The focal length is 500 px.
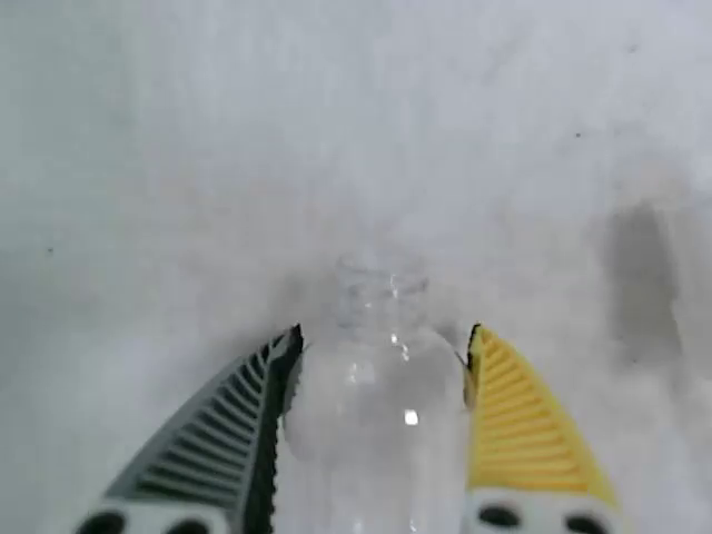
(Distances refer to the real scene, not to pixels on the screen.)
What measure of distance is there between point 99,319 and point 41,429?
0.04 m

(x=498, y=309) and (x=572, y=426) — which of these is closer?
(x=572, y=426)

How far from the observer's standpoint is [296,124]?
12.3cm

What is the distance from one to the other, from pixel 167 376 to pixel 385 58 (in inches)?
3.94

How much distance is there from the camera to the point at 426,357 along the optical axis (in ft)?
0.36

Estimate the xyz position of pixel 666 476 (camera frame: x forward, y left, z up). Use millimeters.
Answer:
(137, -85, -57)

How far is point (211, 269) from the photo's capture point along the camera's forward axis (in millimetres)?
131

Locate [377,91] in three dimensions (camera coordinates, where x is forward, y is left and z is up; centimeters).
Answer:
(12.1, -0.5, 4.2)

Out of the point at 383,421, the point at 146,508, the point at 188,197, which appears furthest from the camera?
the point at 188,197

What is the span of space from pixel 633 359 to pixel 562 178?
5.1 centimetres

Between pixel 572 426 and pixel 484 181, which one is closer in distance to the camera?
pixel 572 426

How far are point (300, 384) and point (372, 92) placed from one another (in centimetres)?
7.0

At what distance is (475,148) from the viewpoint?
0.401 feet

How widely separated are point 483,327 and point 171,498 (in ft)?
0.26

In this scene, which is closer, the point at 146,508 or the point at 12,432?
the point at 146,508

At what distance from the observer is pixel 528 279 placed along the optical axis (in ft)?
0.42

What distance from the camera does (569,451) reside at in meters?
0.09

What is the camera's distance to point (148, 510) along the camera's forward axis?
0.245ft

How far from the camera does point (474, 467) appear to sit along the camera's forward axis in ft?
0.28

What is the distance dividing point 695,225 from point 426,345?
0.07 metres

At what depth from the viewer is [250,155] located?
12.5 cm

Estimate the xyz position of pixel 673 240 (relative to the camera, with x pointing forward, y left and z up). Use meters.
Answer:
(0.125, -0.078, 0.007)

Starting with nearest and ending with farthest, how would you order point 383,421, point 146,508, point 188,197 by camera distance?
1. point 146,508
2. point 383,421
3. point 188,197
